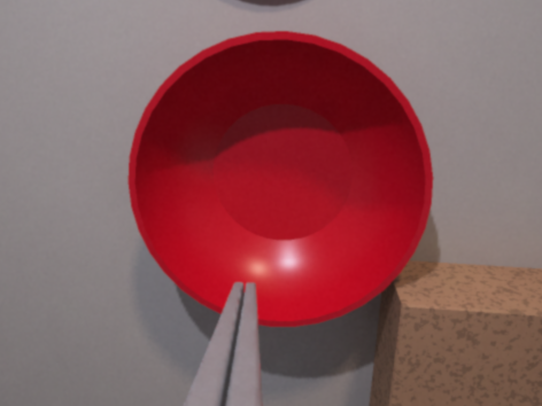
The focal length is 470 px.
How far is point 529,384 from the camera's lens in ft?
0.635

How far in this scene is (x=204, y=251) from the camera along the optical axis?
0.729 ft

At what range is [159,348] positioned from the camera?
26.1 cm

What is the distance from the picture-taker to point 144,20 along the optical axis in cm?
21.2

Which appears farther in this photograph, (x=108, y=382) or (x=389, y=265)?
(x=108, y=382)

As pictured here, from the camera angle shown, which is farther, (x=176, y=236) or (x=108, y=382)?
(x=108, y=382)

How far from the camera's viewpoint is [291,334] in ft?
0.824

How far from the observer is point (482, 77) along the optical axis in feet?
0.675

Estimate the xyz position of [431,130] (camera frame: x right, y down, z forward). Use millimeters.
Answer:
(74, -34, 214)

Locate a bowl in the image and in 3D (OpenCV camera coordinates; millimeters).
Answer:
[280,177], at (5, -12, 223)

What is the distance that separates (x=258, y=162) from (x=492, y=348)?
0.129 meters

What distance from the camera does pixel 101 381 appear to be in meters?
0.271

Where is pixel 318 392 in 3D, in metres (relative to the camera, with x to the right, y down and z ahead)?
(0.027, 0.107, 0.260)

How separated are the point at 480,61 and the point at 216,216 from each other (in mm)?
139

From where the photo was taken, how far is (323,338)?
0.821 feet

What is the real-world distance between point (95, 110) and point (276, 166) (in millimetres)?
91
